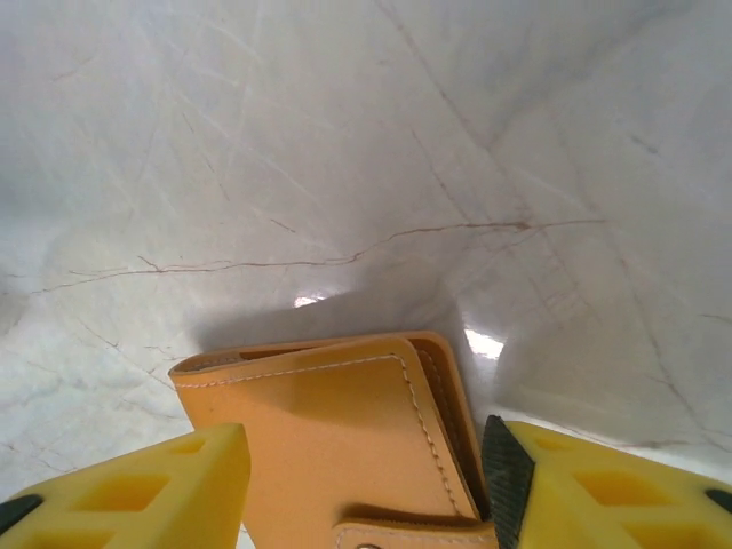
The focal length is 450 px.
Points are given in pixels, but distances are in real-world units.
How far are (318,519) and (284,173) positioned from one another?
8.5cm

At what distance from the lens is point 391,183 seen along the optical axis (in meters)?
0.09

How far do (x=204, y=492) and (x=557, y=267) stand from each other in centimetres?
7.4

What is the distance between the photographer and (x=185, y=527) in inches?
2.48

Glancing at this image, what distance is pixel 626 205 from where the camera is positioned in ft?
0.26

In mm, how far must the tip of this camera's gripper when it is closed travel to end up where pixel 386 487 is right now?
13

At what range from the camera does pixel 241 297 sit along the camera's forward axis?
118 mm

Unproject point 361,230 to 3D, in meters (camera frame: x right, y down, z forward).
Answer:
(0.000, -0.010, 0.098)

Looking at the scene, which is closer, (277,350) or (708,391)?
(708,391)

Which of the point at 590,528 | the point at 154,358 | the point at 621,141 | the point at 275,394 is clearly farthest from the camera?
the point at 154,358

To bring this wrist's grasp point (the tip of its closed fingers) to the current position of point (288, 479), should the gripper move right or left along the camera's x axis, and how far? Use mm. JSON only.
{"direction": "left", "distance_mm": 19}

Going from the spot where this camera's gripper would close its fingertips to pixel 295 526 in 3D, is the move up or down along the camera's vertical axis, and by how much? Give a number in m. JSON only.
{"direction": "down", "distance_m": 0.031}

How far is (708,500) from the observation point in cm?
6.0

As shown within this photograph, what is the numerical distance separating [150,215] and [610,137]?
0.352 feet

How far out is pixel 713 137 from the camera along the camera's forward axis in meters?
0.07

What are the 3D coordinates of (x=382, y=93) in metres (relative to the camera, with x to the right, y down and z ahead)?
(0.004, -0.035, 0.086)

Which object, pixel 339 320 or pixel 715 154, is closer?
pixel 715 154

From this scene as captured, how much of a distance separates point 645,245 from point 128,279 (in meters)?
0.13

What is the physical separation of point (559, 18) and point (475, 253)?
0.04 metres

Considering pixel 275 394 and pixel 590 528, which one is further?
pixel 275 394

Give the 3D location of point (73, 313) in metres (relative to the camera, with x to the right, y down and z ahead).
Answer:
(-0.095, 0.013, 0.147)

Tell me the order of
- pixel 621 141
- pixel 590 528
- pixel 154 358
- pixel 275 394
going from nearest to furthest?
pixel 590 528 → pixel 621 141 → pixel 275 394 → pixel 154 358

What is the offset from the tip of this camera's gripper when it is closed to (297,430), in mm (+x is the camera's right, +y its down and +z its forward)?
(-16, 0, 10)

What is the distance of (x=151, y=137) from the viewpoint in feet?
0.36

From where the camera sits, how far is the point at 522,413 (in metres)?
0.10

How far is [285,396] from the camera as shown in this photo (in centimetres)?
10.1

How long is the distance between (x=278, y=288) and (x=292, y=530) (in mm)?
65
